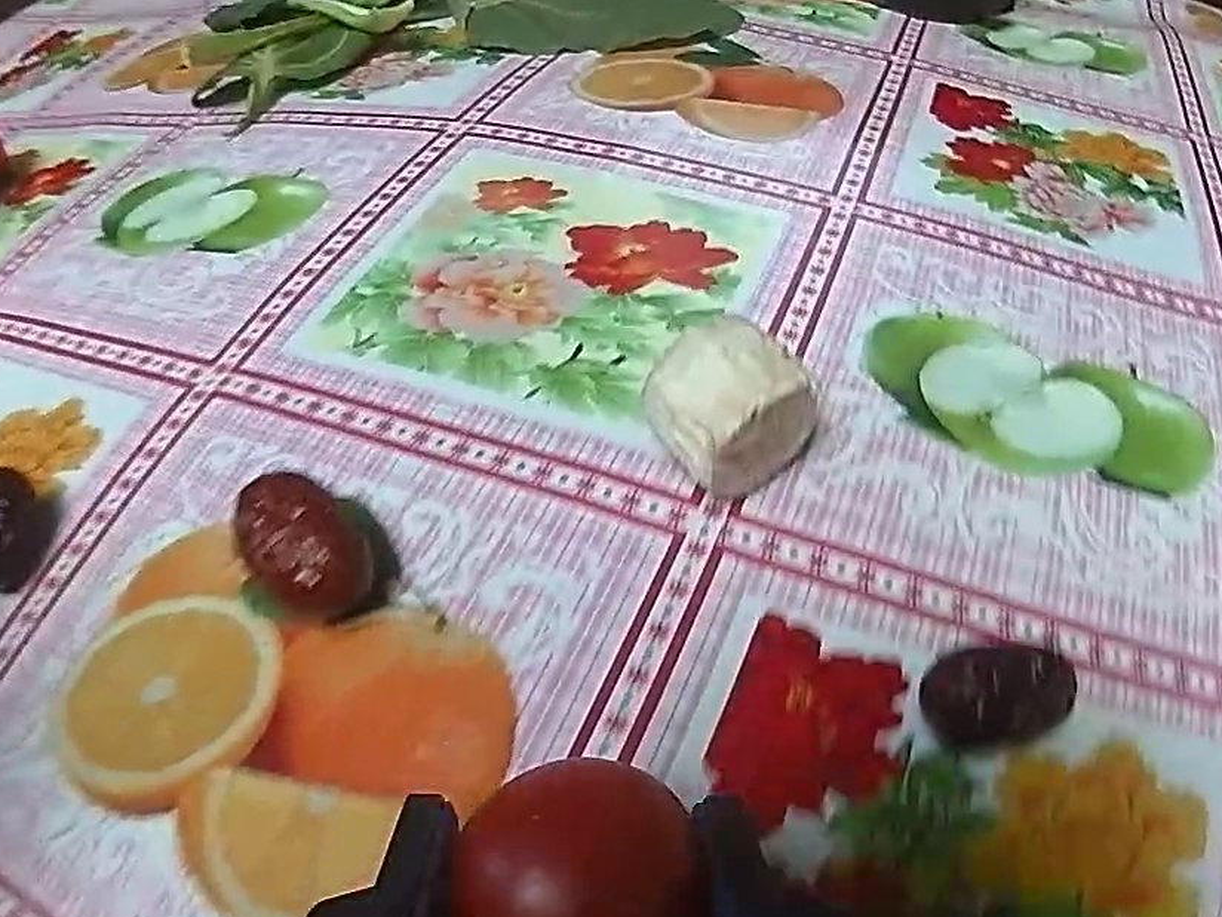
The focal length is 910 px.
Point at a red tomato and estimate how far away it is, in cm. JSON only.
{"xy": [579, 885], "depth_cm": 9.8}
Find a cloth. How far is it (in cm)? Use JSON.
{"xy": [1089, 586], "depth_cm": 15.4}
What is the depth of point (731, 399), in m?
0.153
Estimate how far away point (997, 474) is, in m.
0.172
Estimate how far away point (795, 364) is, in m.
0.157
